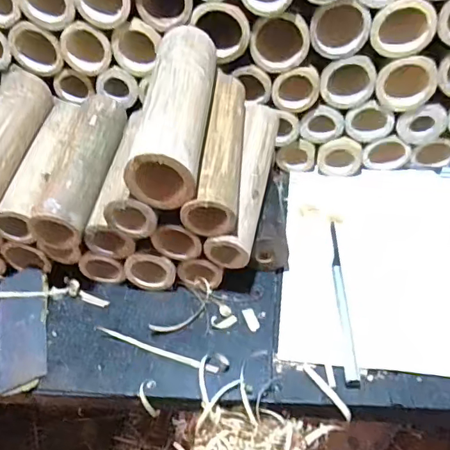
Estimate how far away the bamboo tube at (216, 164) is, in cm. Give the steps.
Opposite edges: (242, 85), (202, 237)
Actual size: about 15.1 cm
Size in the image = sqrt((242 - 202)^2 + (237 - 85)^2) = 157 px
Focal length: about 480 px
Distance = focal length * actual size / size in the image = 480 * 15.1 / 157 = 46.2 cm
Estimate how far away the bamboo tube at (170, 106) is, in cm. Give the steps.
Opposite edges: (200, 29), (151, 207)
Actual size: about 16.8 cm
Size in the image = sqrt((200 - 151)^2 + (207 - 29)^2) = 185 px
Distance = focal length * actual size / size in the image = 480 * 16.8 / 185 = 43.6 cm
